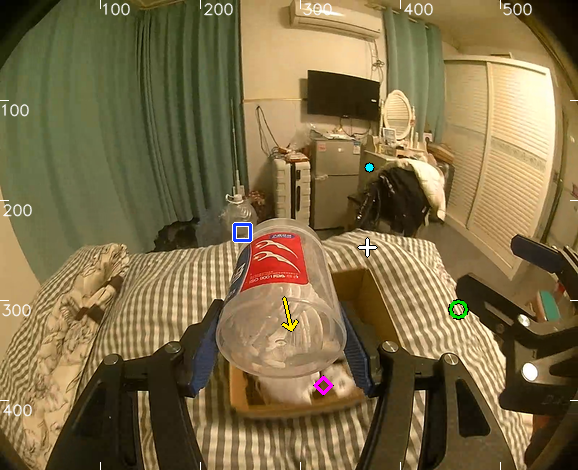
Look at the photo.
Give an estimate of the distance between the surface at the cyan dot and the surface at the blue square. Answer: 127.8cm
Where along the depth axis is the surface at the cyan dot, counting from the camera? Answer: 183.3cm
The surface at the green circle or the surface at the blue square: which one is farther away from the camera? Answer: The surface at the blue square
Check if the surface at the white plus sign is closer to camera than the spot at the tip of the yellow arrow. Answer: No
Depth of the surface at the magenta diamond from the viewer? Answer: 28.2cm
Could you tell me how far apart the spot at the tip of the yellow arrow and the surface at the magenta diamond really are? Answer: 26.2cm
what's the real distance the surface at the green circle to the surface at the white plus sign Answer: 24.0cm
